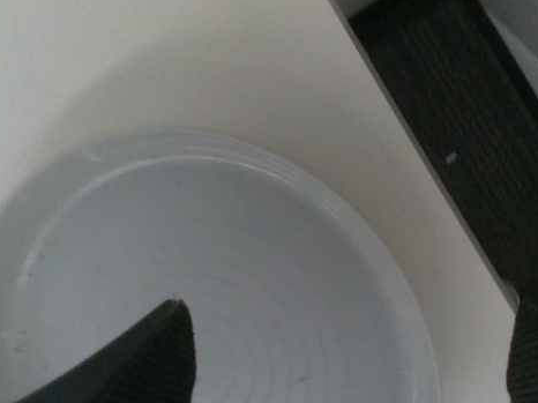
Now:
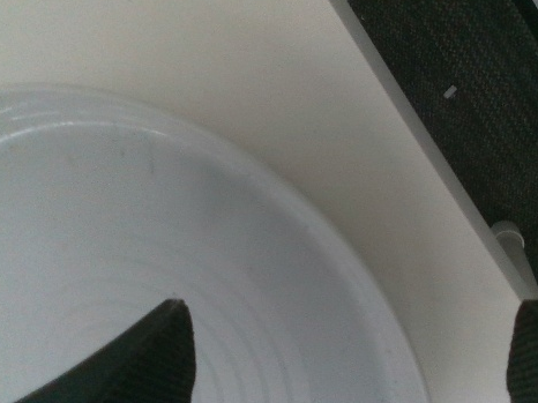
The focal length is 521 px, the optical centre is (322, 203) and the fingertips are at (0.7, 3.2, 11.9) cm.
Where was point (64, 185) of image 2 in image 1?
[170, 201]
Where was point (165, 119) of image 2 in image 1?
[259, 154]
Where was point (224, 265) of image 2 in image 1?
[286, 265]
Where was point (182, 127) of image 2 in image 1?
[271, 161]
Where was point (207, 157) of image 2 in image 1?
[283, 185]
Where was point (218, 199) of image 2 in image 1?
[287, 215]
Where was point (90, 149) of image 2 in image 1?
[195, 175]
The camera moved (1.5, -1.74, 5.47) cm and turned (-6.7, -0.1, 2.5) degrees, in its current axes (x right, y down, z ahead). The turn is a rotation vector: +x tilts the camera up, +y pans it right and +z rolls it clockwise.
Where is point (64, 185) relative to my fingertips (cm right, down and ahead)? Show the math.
In image 1: (170, 201)
Lens distortion: small
With the camera's turn undone = (170, 201) rotated by (6.7, 0.1, -2.5) degrees = (169, 146)
Shift in x = 169 - 64 = 105 px
Pixels from centre = 169 - 322 = -153 px
Depth = (focal length * move right - pixels from centre * move ahead) / shift = (521 * 1.5 - (-153) * 5.47) / 105 = (781.5 - (-836.91)) / 105 = 1618.41 / 105 = 15.4 cm
Right of the camera = (x - centre x) * depth / focal length = (64 - 322) * 15.4 / 521 = -7.6 cm
Down from the camera = (y - centre y) * depth / focal length = (185 - 203) * 15.4 / 521 = -0.5 cm
From the fingertips = (right, down, depth) - fingertips = (-7.6, -0.5, 15.4) - (0.7, 3.2, 11.9) = (-8.3, -3.7, 3.5) cm
Between the fingers? no
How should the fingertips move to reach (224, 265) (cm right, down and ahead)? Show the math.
In image 1: (286, 265)
Lens distortion: small
With the camera's turn undone = (286, 265) rotated by (6.7, 0.1, -2.5) degrees = (289, 205)
Shift in x = 289 - 224 = 65 px
Pixels from centre = 289 - 322 = -33 px
Depth = (focal length * move right - pixels from centre * move ahead) / shift = (521 * 1.5 - (-33) * 5.47) / 65 = (781.5 - (-180.51)) / 65 = 962.01 / 65 = 14.8 cm
Right of the camera = (x - centre x) * depth / focal length = (224 - 322) * 14.8 / 521 = -2.8 cm
Down from the camera = (y - centre y) * depth / focal length = (265 - 203) * 14.8 / 521 = 1.8 cm
From the fingertips = (right, down, depth) - fingertips = (-2.8, 1.8, 14.8) - (0.7, 3.2, 11.9) = (-3.5, -1.4, 2.9) cm
Between the fingers? no
